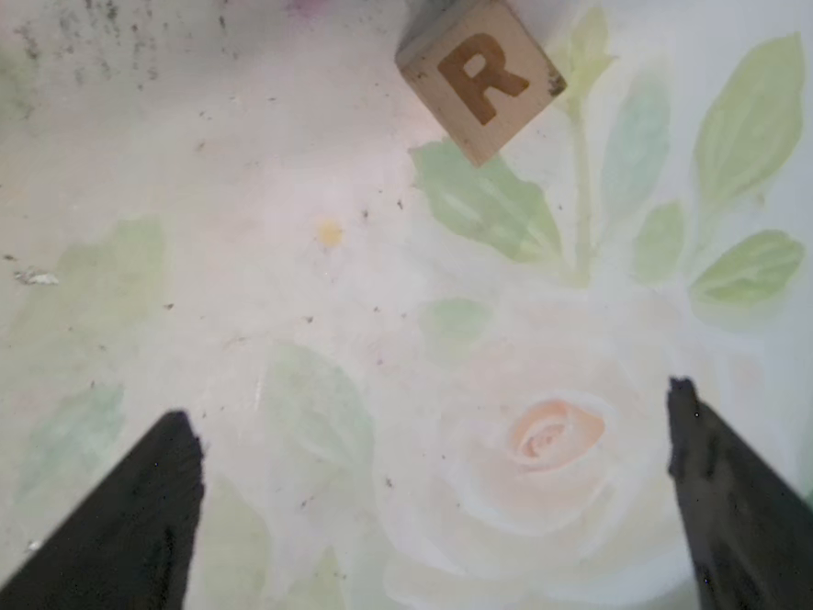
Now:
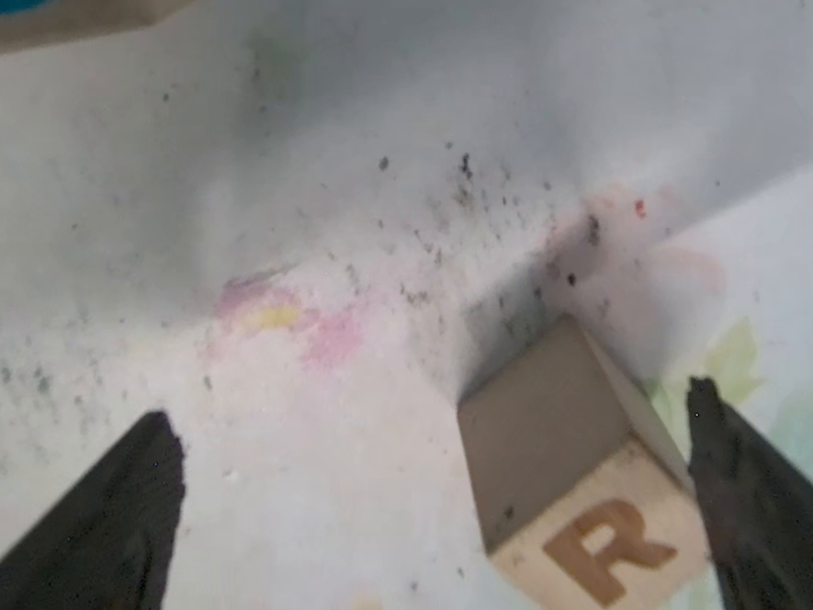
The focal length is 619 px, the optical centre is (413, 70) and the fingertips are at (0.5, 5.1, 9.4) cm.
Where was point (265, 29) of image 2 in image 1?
out of view
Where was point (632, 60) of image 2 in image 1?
out of view
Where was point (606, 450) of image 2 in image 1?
[475, 2]
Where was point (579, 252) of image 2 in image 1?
out of view
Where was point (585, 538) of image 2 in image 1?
[466, 64]
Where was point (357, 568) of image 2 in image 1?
[323, 192]
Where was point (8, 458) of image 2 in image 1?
[83, 71]
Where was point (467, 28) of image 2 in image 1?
out of view
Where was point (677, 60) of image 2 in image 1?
out of view
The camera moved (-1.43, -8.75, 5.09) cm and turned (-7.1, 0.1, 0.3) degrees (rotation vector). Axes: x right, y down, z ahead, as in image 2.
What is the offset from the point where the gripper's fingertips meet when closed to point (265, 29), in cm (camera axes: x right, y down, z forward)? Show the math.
Match in image 1: out of view, so can't triangulate
Depth ~ 10.1 cm
Right of the camera = (x - centre x) * depth / focal length = (265 - 413) * 10.1 / 619 = -2.4 cm
Down from the camera = (y - centre y) * depth / focal length = (29 - 70) * 10.1 / 619 = -0.7 cm
Offset = (right, down, depth) - fingertips = (-2.4, -0.7, 10.1) - (0.5, 5.1, 9.4) = (-2.9, -5.8, 0.7) cm
Between the fingers? no
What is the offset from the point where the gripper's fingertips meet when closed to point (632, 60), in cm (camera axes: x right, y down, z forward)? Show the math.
Match in image 1: out of view, so can't triangulate
Depth ~ 11.0 cm
Right of the camera = (x - centre x) * depth / focal length = (632 - 413) * 11.0 / 619 = 3.9 cm
Down from the camera = (y - centre y) * depth / focal length = (60 - 70) * 11.0 / 619 = -0.2 cm
Offset = (right, down, depth) - fingertips = (3.9, -0.2, 11.0) - (0.5, 5.1, 9.4) = (3.4, -5.3, 1.6) cm
Between the fingers? no
